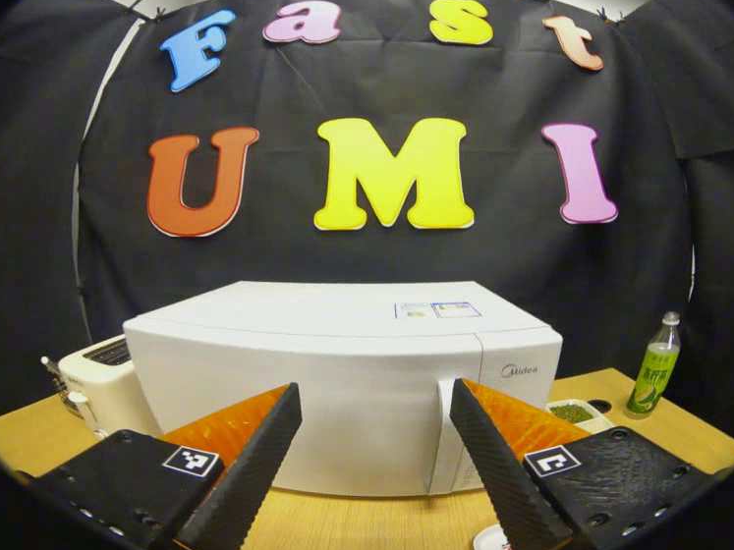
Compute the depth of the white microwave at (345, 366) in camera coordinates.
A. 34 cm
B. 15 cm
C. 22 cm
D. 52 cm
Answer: C
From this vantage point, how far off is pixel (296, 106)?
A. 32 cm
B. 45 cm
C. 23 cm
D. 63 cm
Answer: D
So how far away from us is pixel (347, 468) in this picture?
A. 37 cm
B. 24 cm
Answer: B
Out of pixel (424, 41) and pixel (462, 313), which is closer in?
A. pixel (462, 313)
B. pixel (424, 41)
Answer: A
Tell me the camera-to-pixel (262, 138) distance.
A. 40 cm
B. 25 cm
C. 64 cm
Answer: C
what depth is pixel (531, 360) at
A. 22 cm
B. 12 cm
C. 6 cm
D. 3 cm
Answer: A
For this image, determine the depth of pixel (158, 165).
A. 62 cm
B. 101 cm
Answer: A
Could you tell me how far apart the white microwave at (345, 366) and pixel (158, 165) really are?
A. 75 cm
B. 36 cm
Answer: A
